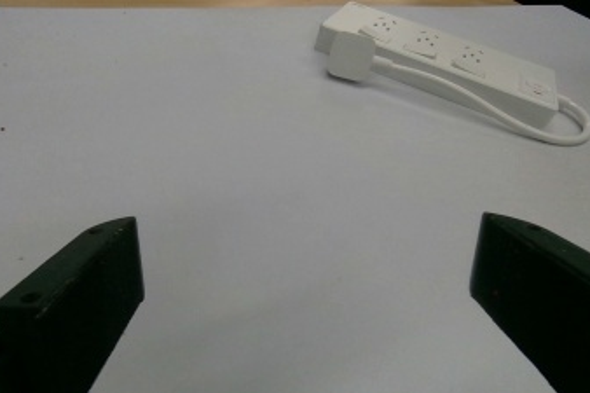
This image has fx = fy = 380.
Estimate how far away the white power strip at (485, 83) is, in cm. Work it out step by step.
Real span ≈ 25.5 cm
Edge pixels: (321, 25), (589, 120)
Span in pixels = √((589 - 321)² + (120 - 25)²) = 284 px
Distance = focal length · real span / span in pixels = 380 · 25.5 / 284 = 34.1 cm
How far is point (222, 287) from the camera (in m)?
0.18
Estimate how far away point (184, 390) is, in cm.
14.7
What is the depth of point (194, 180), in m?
0.22
